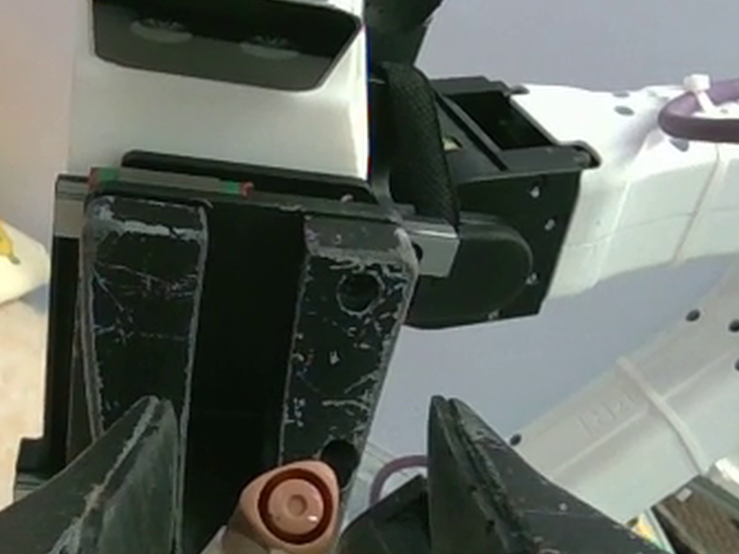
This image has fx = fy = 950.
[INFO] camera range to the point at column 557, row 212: 11.8 in
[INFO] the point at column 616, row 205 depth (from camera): 12.3 in
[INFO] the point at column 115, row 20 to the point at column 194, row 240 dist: 1.5 in
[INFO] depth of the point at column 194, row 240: 6.4 in
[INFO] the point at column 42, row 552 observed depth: 3.3 in
